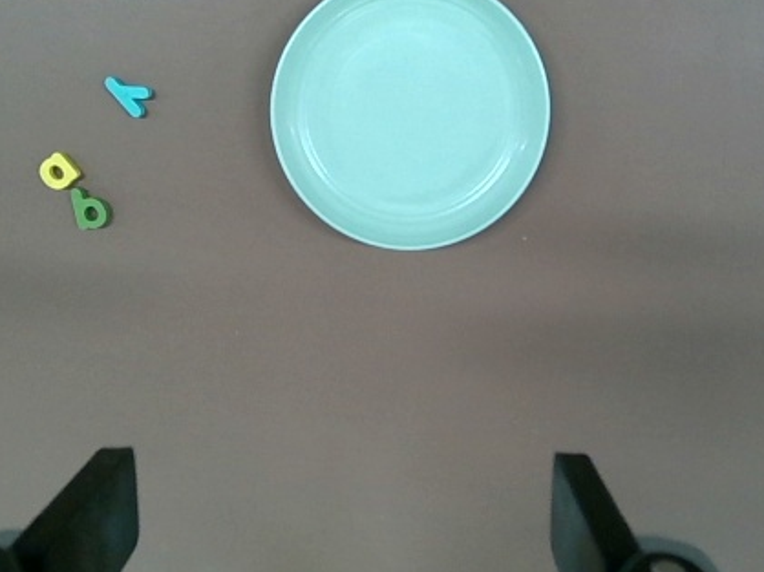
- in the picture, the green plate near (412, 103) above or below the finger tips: above
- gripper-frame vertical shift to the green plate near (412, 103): 0.10m up
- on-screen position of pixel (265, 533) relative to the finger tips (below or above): below
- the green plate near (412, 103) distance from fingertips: 0.38m
